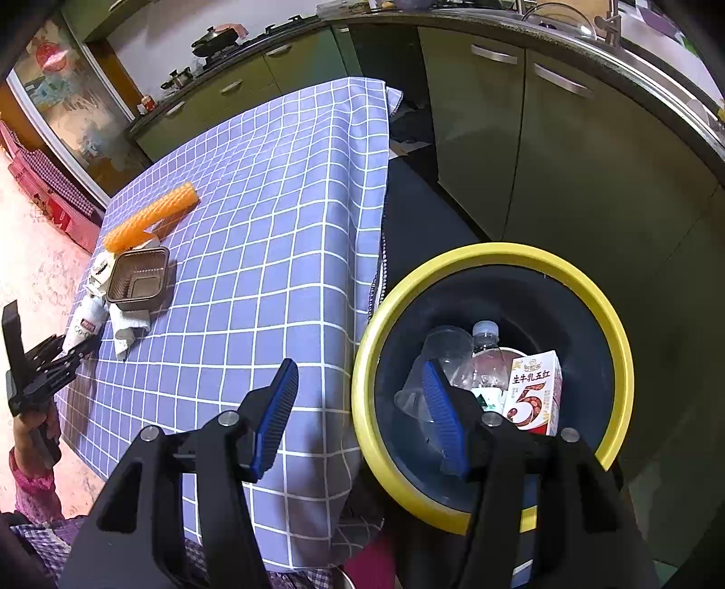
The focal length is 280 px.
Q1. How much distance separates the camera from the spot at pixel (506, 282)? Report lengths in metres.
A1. 0.234 metres

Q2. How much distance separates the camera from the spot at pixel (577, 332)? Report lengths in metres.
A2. 0.202 metres

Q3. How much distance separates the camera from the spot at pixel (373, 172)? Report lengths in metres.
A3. 0.282 metres

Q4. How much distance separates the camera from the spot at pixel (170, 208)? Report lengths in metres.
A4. 0.281 metres

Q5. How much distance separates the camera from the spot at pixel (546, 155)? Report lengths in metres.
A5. 0.428 metres

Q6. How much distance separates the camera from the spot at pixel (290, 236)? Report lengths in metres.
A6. 0.221 metres

